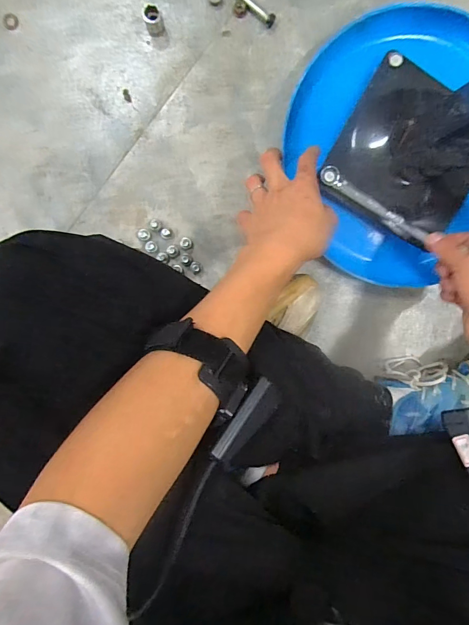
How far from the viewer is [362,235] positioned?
436 millimetres

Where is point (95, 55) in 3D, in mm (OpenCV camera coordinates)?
(-155, -286, 416)

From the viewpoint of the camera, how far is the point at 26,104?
42.0cm

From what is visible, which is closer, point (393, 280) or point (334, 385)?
point (334, 385)

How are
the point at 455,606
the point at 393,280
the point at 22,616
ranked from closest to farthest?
the point at 22,616 → the point at 455,606 → the point at 393,280

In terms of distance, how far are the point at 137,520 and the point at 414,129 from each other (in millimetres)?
442

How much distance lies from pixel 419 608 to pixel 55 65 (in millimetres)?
657

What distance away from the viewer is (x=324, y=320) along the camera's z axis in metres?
0.467

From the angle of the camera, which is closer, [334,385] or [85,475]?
[85,475]

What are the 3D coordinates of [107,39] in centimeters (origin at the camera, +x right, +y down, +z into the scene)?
(-14.0, -30.2, 41.4)

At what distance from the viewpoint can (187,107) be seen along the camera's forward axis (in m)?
0.426

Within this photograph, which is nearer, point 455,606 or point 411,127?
point 455,606

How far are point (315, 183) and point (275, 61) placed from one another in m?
0.186

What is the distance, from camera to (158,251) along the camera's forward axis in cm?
44.1

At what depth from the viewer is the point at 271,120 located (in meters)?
0.430

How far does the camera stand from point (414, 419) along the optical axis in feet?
1.305

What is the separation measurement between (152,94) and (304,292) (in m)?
0.283

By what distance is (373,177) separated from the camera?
0.412 m

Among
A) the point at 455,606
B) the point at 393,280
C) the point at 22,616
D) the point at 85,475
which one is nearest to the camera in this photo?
the point at 22,616

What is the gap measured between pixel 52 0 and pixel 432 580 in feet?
2.291

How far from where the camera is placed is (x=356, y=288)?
0.461 meters

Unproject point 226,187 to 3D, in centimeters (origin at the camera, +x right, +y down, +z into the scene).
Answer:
(-1.0, -14.8, 44.1)

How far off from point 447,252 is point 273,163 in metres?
0.192
